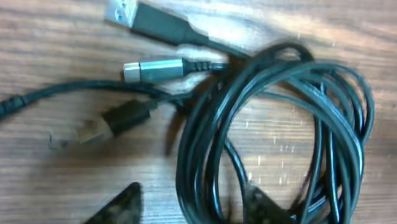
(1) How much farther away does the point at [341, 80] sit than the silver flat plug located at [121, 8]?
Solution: 1 in
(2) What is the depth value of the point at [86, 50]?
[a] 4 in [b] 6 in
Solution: a
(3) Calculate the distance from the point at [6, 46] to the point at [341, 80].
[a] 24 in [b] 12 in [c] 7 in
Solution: c
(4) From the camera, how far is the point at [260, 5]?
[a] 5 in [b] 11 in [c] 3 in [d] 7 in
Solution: a
